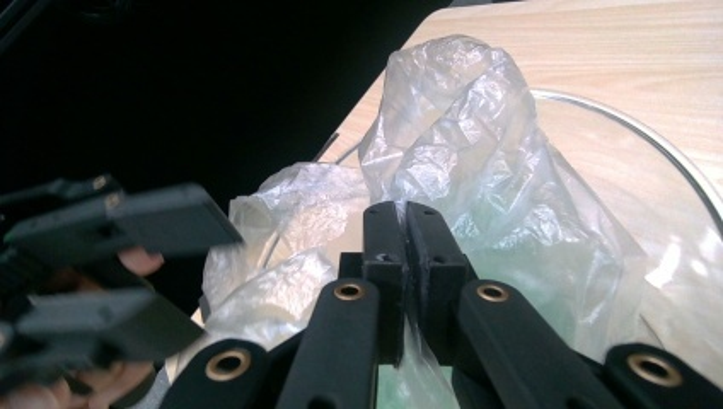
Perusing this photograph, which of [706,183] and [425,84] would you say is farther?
[706,183]

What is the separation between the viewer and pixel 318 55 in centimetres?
108.4

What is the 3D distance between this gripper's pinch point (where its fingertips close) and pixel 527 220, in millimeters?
59

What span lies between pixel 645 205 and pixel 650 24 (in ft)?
0.581

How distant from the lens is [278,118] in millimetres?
1088

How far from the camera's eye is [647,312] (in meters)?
0.210

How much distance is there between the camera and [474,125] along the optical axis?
0.529 feet

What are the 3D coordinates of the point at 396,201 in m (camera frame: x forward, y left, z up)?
(0.133, -0.013, 0.001)

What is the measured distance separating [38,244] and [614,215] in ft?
1.023

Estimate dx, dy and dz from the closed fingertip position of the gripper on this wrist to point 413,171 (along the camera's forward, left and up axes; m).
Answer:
(0.033, -0.012, 0.019)

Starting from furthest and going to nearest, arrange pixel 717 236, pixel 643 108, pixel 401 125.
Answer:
pixel 643 108
pixel 717 236
pixel 401 125

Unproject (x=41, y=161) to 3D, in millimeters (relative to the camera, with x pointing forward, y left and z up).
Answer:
(813, 706, 96)

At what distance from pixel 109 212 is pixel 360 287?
0.110 meters

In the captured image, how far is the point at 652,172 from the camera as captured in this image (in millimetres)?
247

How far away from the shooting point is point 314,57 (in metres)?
1.083

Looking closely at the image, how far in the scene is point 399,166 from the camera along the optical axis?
0.158 meters

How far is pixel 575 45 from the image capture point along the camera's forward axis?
344 millimetres

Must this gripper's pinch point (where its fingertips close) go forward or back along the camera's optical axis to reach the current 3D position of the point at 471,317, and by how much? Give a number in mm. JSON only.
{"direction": "back", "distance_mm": 46}

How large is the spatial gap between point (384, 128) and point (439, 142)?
0.030 meters

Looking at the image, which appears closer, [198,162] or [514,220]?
[514,220]

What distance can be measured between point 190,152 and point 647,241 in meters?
1.000

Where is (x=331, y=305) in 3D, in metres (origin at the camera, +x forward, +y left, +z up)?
(0.067, 0.005, -0.018)

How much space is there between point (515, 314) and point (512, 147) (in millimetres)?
111

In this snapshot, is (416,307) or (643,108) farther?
(643,108)

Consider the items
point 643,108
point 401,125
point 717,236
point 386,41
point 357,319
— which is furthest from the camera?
point 386,41

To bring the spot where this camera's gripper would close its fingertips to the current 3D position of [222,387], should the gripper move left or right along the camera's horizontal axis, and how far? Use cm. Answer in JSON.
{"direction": "left", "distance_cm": 2.8}

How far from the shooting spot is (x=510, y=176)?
0.495ft
